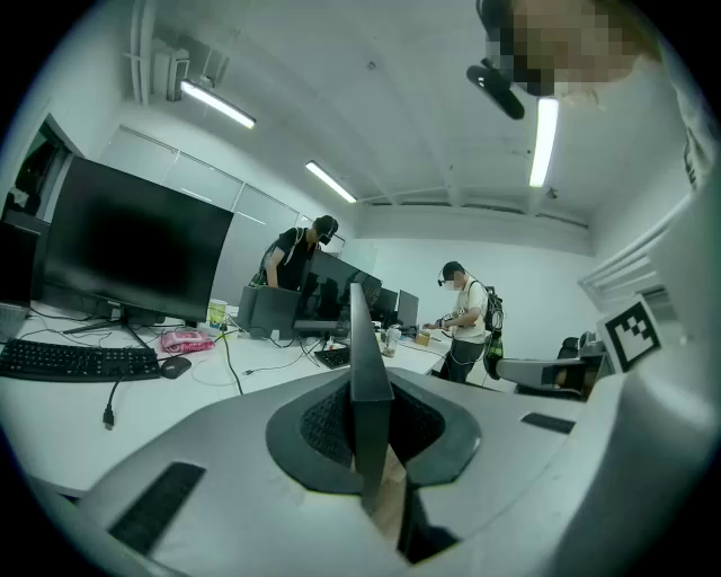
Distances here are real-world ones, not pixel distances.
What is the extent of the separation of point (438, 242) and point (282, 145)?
3.745 metres

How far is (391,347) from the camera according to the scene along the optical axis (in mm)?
950

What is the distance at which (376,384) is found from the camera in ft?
0.261

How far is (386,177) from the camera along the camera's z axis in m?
3.255

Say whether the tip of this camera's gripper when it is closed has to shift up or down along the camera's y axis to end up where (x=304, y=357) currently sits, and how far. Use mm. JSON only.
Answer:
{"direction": "down", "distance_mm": 250}

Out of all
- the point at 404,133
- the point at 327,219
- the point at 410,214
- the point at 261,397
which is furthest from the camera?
the point at 410,214

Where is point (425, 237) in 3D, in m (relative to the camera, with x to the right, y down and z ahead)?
(1.350, -1.054, 3.495)

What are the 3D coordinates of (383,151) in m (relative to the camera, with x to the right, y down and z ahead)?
(0.373, -2.439, 2.606)

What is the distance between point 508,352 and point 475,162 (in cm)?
316.7

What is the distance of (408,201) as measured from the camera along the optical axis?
3.907m

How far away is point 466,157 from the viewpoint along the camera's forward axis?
209.9 centimetres

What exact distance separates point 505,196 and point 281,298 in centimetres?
400.9

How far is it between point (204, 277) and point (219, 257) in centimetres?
7.6

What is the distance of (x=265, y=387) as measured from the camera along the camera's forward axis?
0.388 m

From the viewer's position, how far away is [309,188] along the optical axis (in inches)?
131.30

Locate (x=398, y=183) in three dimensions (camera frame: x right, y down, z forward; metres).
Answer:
(0.766, -2.238, 3.338)

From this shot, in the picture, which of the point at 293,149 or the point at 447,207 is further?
the point at 447,207

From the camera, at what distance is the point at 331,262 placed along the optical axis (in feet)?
2.524

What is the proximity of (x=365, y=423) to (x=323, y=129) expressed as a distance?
3.724m

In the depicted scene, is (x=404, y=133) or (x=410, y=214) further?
(x=410, y=214)

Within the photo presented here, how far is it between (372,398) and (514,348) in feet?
11.071

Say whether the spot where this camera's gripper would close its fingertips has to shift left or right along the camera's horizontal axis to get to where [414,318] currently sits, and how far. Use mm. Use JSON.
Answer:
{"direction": "right", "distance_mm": 571}

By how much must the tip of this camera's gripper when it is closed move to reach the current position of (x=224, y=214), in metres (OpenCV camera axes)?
(-0.429, -0.270, 0.301)

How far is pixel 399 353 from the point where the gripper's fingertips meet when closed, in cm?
107.6

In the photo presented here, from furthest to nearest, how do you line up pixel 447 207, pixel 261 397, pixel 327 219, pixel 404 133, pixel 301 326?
pixel 447 207 → pixel 404 133 → pixel 327 219 → pixel 301 326 → pixel 261 397

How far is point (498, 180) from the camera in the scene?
2242 millimetres

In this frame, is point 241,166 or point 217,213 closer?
point 217,213
